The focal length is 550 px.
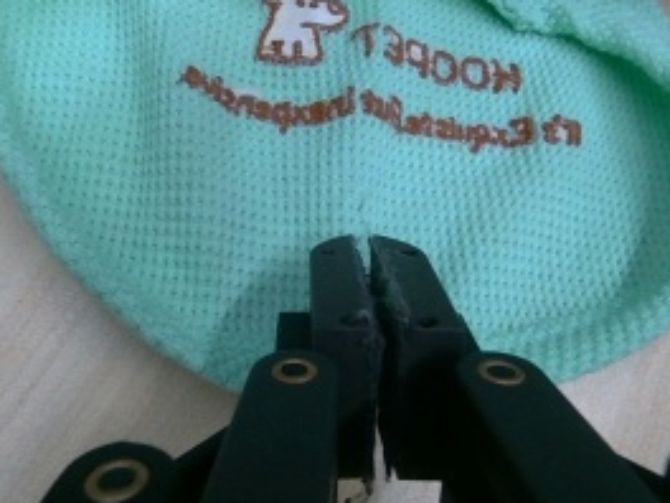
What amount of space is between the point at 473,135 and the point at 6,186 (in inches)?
4.07

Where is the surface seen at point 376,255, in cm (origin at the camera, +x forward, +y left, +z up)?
(9.3, -0.7, -0.1)

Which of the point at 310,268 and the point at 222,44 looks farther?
the point at 222,44

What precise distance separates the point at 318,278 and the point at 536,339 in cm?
4.3

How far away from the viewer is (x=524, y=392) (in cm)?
6.6

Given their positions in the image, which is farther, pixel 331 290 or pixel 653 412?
pixel 653 412

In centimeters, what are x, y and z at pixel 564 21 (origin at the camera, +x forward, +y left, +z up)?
(14.1, -5.8, 5.8)

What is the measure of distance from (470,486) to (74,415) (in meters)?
0.07

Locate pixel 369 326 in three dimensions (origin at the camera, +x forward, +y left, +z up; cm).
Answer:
(7.6, -0.5, -1.0)

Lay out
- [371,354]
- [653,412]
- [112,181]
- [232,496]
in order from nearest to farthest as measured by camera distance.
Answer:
1. [232,496]
2. [371,354]
3. [112,181]
4. [653,412]

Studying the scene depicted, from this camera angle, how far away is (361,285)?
0.277ft

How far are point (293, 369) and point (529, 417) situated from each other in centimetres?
2.9

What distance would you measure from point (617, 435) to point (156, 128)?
0.368 feet

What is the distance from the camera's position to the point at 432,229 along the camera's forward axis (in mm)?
105

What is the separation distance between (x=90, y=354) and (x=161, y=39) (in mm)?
63

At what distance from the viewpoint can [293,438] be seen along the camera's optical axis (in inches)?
2.29

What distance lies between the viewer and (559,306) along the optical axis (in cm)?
11.6

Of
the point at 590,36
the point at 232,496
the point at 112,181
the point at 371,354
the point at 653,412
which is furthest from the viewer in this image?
the point at 590,36

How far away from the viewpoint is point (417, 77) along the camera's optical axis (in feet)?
0.44

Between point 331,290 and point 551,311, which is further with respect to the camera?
point 551,311

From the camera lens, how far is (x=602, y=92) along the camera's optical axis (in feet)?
0.45

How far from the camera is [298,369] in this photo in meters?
0.07

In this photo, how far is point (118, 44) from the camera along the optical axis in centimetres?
10.6
